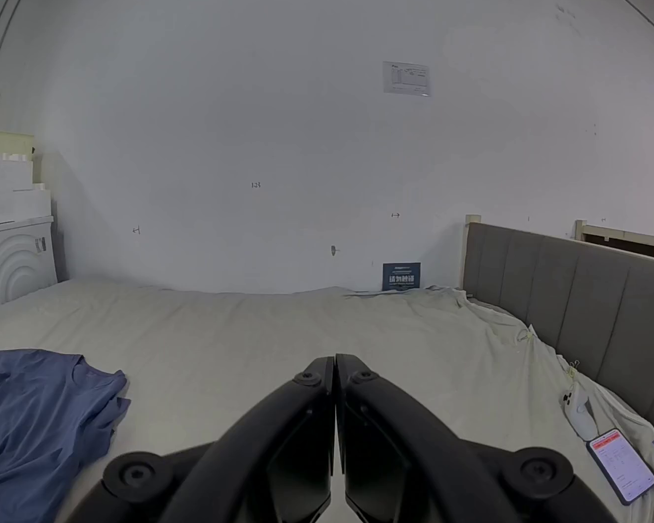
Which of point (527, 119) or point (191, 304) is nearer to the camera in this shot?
point (191, 304)

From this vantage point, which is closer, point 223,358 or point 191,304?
point 223,358

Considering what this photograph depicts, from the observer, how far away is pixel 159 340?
70.1cm

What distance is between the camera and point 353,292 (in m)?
1.166

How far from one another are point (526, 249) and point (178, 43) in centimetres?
173.2

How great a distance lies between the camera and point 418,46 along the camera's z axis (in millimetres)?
1018

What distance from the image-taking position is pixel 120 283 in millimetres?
1179

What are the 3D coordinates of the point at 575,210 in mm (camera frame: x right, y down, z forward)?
(1445, -261, 1195)

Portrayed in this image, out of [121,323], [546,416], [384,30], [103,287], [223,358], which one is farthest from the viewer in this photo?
[103,287]

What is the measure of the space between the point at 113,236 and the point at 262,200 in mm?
853

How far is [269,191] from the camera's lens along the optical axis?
1.167 m

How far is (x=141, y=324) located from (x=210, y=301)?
11.96 inches

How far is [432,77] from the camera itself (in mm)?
1056

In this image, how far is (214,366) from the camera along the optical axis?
623 mm

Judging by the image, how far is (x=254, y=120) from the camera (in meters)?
1.098

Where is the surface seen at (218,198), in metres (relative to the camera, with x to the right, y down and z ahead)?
(-0.484, -0.272, 1.169)

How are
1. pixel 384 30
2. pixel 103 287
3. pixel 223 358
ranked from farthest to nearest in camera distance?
1. pixel 103 287
2. pixel 384 30
3. pixel 223 358

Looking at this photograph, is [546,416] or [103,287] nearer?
[546,416]

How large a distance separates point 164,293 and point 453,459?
126.9 cm

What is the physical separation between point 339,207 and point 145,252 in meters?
0.972

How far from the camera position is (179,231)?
1.196 m

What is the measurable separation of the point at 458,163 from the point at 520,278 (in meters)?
0.659

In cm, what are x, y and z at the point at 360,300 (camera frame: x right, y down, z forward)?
(12.8, 15.3, 107.6)
